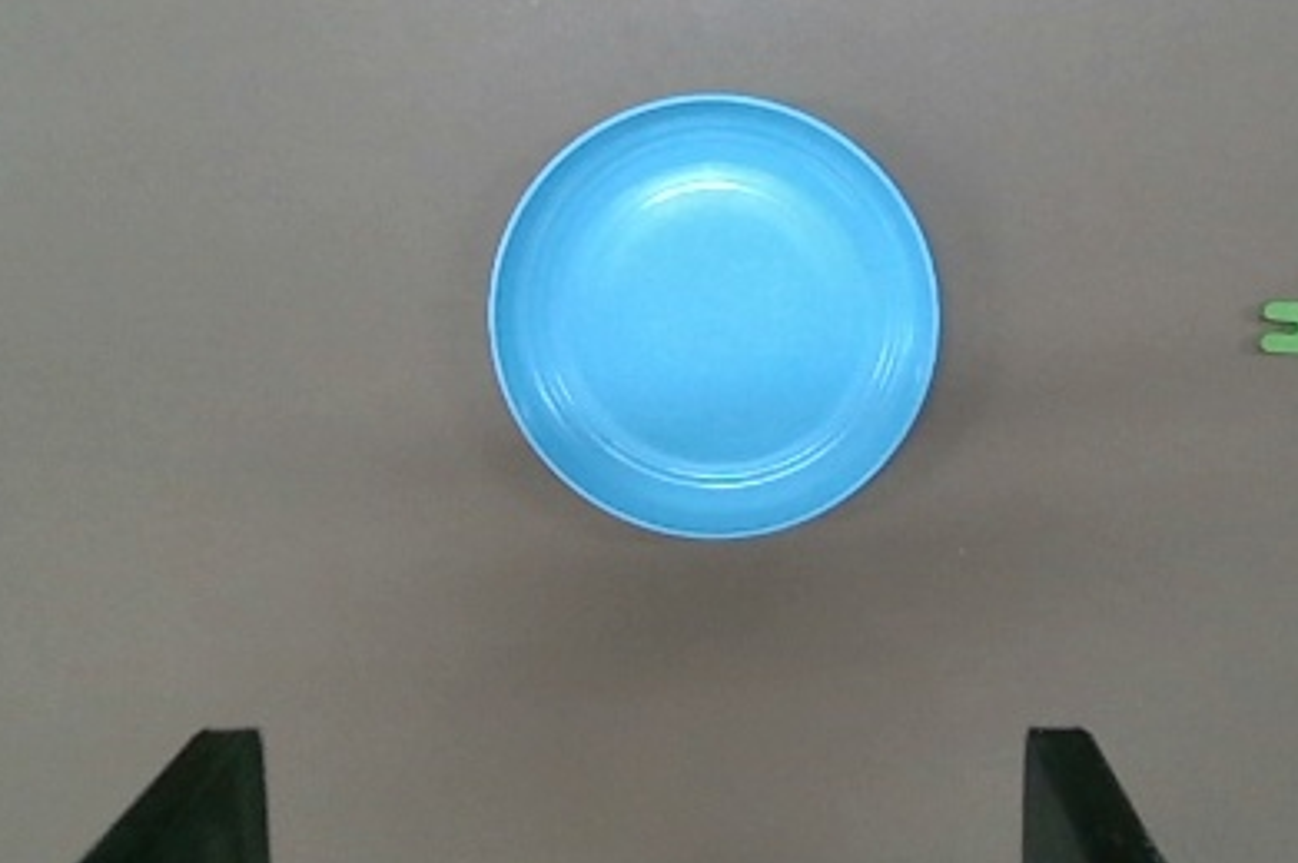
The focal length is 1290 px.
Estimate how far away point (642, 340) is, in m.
0.59
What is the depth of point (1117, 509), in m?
0.59
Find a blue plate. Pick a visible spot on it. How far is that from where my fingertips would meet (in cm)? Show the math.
Where the fingertips would meet: at (649, 756), depth ≈ 16.4 cm
Blue plate: at (718, 316), depth ≈ 58.4 cm
Forward = object depth − fingertip depth = 58.4 − 16.4 = 42.0 cm
Right of the fingertips ≈ 0.5 cm
Down from the fingertips ≈ -4.1 cm
Straight-line distance = √(forward² + right² + down²) = √(42.0² + 0.5² + (-4.1)²) = 42.2 cm
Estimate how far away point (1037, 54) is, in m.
0.57
